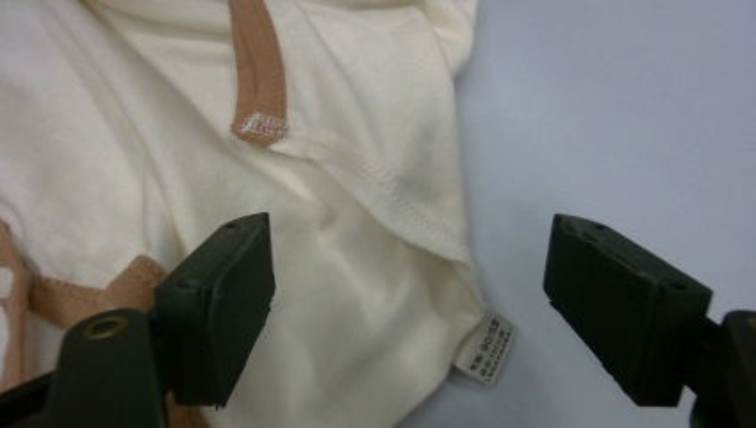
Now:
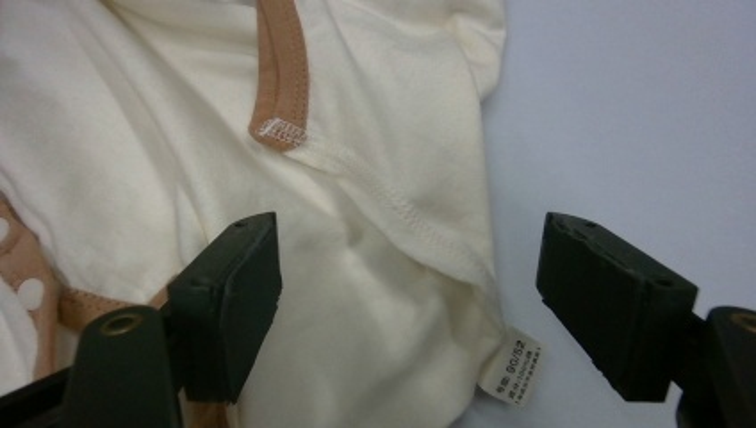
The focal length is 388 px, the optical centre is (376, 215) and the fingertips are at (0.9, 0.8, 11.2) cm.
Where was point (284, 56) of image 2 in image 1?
[258, 50]
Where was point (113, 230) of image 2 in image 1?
[84, 218]
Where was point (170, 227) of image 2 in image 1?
[140, 212]
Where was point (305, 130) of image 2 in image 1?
[286, 120]
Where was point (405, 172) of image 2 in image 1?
[388, 149]
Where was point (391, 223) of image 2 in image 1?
[377, 201]
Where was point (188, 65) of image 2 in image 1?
[158, 52]
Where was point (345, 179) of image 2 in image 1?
[329, 162]
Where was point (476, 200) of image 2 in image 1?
[453, 180]
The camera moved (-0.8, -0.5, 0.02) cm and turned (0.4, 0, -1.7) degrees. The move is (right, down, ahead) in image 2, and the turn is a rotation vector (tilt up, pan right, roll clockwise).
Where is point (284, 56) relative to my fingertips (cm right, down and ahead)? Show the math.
Same point in image 1: (258, 50)
Lens distortion: small
With the camera's turn undone = (258, 50) rotated by (-0.4, 0, 1.7) degrees = (263, 50)
Shift in x = 263 - 284 = -21 px
Pixels from centre = 263 - 376 = -113 px
Depth = (focal length * move right - pixels from centre * move ahead) / shift = (388 * (-0.8) - (-113) * 0.02) / (-21) = (-310.4 - (-2.26)) / (-21) = -308.14 / (-21) = 14.7 cm
Right of the camera = (x - centre x) * depth / focal length = (284 - 376) * 14.7 / 388 = -3.5 cm
Down from the camera = (y - centre y) * depth / focal length = (56 - 215) * 14.7 / 388 = -6.0 cm
From the fingertips = (right, down, depth) - fingertips = (-3.5, -6.0, 14.7) - (0.9, 0.8, 11.2) = (-4.4, -6.8, 3.5) cm
Between the fingers? no
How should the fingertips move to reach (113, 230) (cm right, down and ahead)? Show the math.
Same point in image 1: (84, 218)
Lens distortion: small
With the camera's turn undone = (84, 218) rotated by (-0.4, 0, 1.7) degrees = (84, 212)
Shift in x = 84 - 113 = -29 px
Pixels from centre = 84 - 376 = -292 px
Depth = (focal length * move right - pixels from centre * move ahead) / shift = (388 * (-0.8) - (-292) * 0.02) / (-29) = (-310.4 - (-5.84)) / (-29) = -304.56 / (-29) = 10.5 cm
Right of the camera = (x - centre x) * depth / focal length = (113 - 376) * 10.5 / 388 = -7.1 cm
Down from the camera = (y - centre y) * depth / focal length = (230 - 215) * 10.5 / 388 = 0.4 cm
From the fingertips = (right, down, depth) - fingertips = (-7.1, 0.4, 10.5) - (0.9, 0.8, 11.2) = (-8.0, -0.4, -0.7) cm
Between the fingers? no
